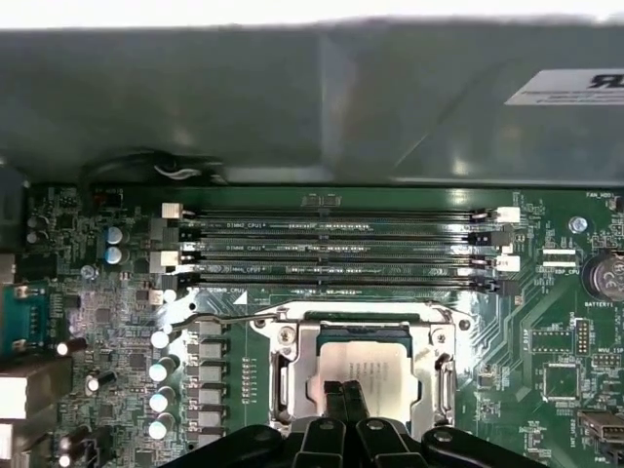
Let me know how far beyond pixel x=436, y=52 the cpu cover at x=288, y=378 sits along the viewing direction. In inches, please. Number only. 4.4
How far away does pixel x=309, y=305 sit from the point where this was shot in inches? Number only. 7.0
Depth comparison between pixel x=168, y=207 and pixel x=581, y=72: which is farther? pixel x=168, y=207
